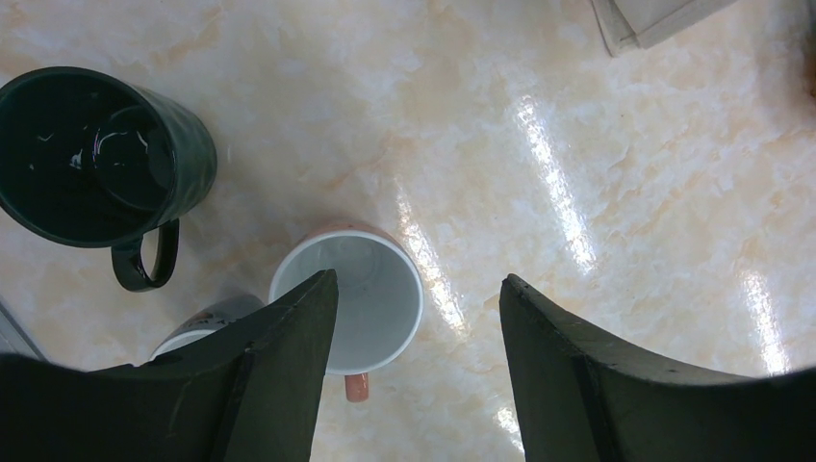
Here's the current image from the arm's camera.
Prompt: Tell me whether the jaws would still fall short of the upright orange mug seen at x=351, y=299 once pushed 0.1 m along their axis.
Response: No.

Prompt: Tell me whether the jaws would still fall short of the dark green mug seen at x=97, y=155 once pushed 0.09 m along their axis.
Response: Yes.

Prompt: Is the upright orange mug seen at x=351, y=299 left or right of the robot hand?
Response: Confirmed: left.

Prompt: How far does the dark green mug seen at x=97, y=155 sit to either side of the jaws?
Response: 20.9 cm left.

